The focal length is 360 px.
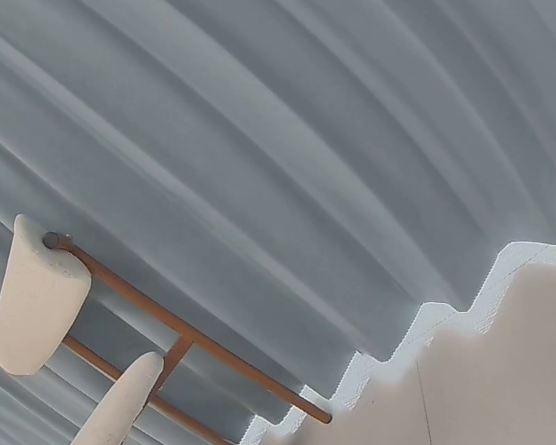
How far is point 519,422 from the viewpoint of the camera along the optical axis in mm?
407

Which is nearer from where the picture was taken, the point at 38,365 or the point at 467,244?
the point at 467,244

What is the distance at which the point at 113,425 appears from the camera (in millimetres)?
446

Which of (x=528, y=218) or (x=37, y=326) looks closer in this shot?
(x=528, y=218)

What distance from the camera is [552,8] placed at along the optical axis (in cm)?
42.2

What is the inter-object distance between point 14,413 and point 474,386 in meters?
1.596

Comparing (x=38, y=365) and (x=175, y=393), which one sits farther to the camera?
(x=175, y=393)

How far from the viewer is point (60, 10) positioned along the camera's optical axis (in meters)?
0.579

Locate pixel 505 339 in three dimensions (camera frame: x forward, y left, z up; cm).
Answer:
(54.1, -39.9, -19.1)

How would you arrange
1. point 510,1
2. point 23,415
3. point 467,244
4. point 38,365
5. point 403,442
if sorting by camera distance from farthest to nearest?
point 23,415
point 38,365
point 467,244
point 403,442
point 510,1

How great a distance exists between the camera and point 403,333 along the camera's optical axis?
28.74 inches

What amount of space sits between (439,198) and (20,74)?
0.841 m

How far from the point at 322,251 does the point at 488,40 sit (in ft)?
1.534

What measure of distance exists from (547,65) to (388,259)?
0.453 metres

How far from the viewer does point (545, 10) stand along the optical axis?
0.428 metres

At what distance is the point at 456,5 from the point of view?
49.4 cm

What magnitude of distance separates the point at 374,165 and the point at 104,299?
0.661 m

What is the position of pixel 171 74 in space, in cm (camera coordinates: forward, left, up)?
(62.4, 18.7, 26.8)

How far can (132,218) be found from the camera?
2.319 feet

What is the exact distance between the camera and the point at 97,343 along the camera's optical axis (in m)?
0.843

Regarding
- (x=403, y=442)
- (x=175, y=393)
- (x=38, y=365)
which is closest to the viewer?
(x=403, y=442)

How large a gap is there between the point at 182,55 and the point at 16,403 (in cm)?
136.2

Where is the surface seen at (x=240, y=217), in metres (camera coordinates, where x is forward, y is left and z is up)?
(0.648, 0.068, 0.009)
